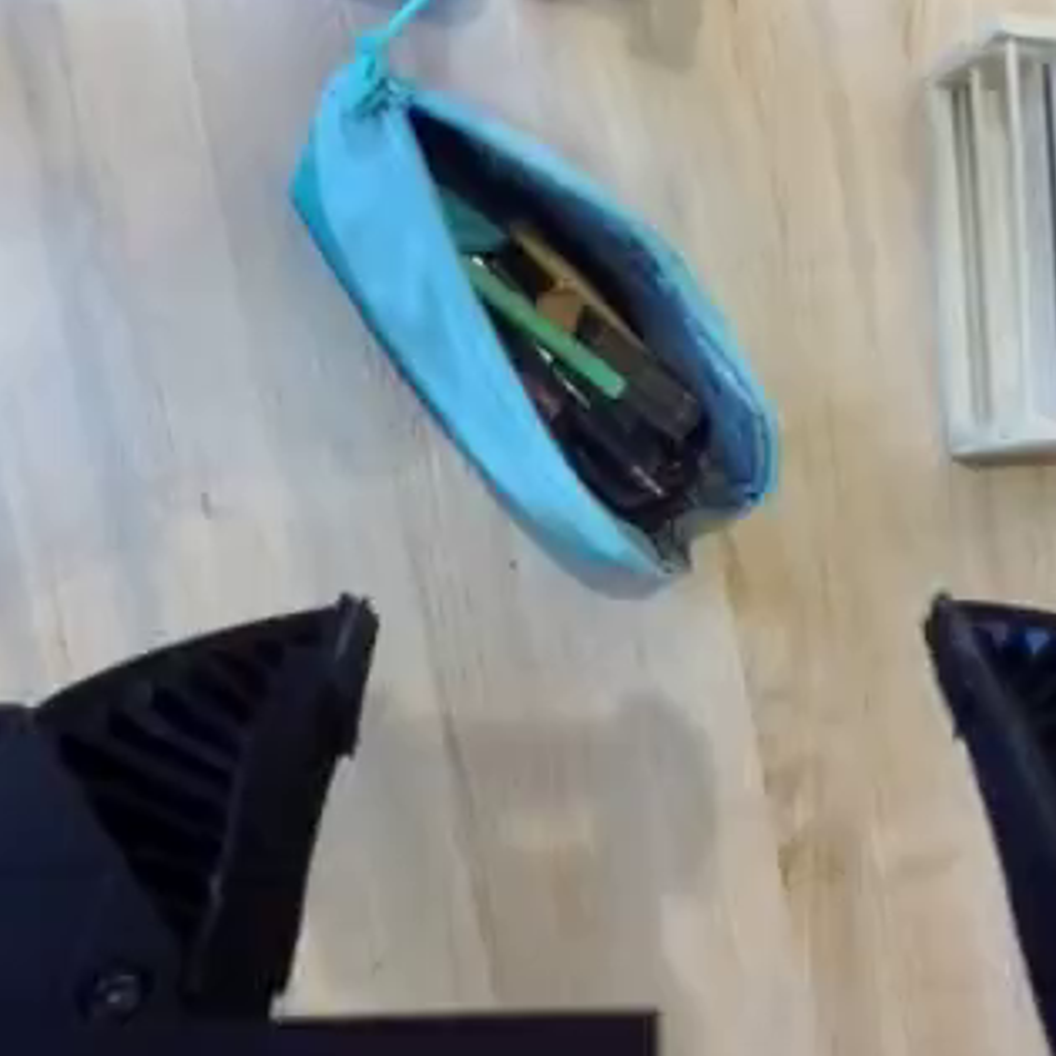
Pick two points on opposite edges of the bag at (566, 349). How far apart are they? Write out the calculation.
True size ≈ 22.6 cm
Edge pixels: (342, 69), (709, 527)
Size in pixels = √((709 - 342)² + (527 - 69)²) = 587 px
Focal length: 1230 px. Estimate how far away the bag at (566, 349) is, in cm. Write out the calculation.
Depth = focal length × true size / size in pixels = 1230 × 22.6 / 587 = 47.4 cm
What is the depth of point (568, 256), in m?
0.51
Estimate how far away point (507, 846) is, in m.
0.53
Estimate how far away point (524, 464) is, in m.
0.48
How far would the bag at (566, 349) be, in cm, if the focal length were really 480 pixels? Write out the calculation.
Depth = focal length × true size / size in pixels = 480 × 22.6 / 587 = 18.5 cm
